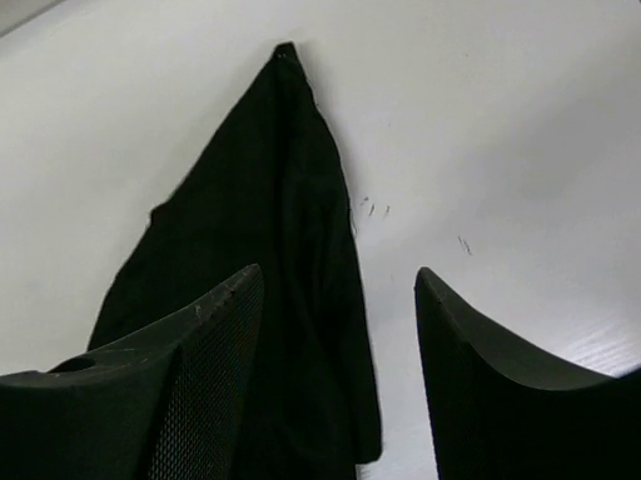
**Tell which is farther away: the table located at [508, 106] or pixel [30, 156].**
pixel [30, 156]

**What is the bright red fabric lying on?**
The fabric is dark, not red; it's on a pale surface.

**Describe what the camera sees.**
A piece of dark, folded fabric lies on a pale, smooth surface that has a few small dark marks on it. Two black gripper fingers reach in from the bottom of the view, and the left one overlaps part of the fabric.

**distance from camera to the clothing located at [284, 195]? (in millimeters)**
430

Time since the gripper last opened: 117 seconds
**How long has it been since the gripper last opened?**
117 seconds

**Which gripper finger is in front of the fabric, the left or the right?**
Left

